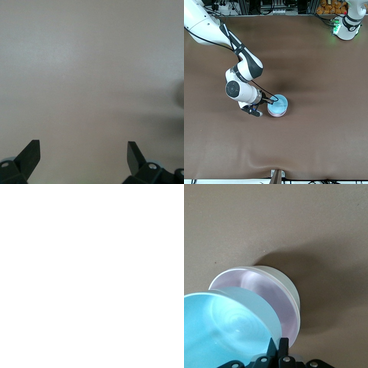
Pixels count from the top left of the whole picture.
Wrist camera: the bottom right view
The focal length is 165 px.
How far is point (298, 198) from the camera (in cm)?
18.0
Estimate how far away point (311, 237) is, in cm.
19.2
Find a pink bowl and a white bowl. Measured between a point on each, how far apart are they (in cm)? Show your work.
Pink bowl: at (276, 298), depth ~ 21.9 cm
White bowl: at (282, 279), depth ~ 19.9 cm
Offset in the image plane ~ 2.6 cm
Depth offset = 21.9 - 19.9 = 2.0 cm
Distance = sqrt(offset in the image plane**2 + depth offset**2) = sqrt(2.6**2 + 2.0**2) = 3.3 cm
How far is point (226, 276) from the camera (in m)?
0.225
